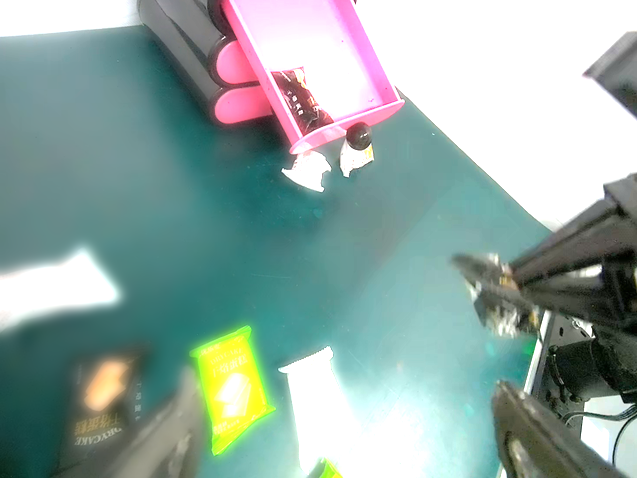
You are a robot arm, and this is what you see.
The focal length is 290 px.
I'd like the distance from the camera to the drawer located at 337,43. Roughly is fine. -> 359 millimetres
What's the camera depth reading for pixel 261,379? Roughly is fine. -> 280 millimetres
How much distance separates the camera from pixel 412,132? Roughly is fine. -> 541 millimetres
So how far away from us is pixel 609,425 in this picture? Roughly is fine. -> 356 millimetres
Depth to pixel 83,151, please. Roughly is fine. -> 332 millimetres
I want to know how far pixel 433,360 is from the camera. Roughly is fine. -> 336 millimetres
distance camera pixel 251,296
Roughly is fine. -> 311 millimetres
